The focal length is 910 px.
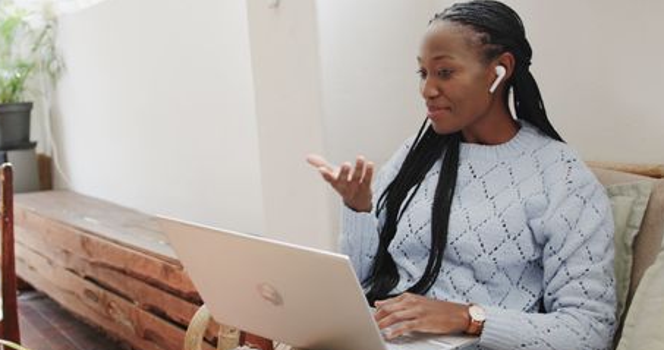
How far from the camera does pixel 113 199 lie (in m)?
4.72

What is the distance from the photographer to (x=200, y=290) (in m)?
1.74

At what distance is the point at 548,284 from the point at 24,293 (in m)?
4.00

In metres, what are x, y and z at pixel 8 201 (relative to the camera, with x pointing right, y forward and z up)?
(-0.95, 2.61, -0.08)

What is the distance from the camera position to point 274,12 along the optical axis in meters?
2.63

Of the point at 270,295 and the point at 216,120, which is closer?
the point at 270,295

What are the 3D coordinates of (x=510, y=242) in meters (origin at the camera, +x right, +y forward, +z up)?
(0.33, 1.69, -0.12)

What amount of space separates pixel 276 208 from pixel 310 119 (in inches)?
13.7

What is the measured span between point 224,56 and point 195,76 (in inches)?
11.6

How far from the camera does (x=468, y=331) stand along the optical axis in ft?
5.14

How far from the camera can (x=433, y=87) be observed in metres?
1.74

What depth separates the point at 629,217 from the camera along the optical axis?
1.71 meters

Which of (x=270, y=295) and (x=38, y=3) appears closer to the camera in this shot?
(x=270, y=295)

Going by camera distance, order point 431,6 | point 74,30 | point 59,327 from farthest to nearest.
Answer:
point 74,30, point 59,327, point 431,6

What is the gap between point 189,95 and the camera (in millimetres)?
3717

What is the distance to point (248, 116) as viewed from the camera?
10.8 feet

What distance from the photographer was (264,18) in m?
2.68

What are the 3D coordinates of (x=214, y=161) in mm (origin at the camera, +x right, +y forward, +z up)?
(-463, 3575, 52)

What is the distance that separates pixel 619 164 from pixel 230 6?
1.75 m

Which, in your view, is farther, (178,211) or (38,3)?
(38,3)

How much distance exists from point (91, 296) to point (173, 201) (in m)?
0.57

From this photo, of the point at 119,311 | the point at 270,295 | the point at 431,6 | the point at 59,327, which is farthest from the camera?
the point at 59,327

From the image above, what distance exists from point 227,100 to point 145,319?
34.5 inches
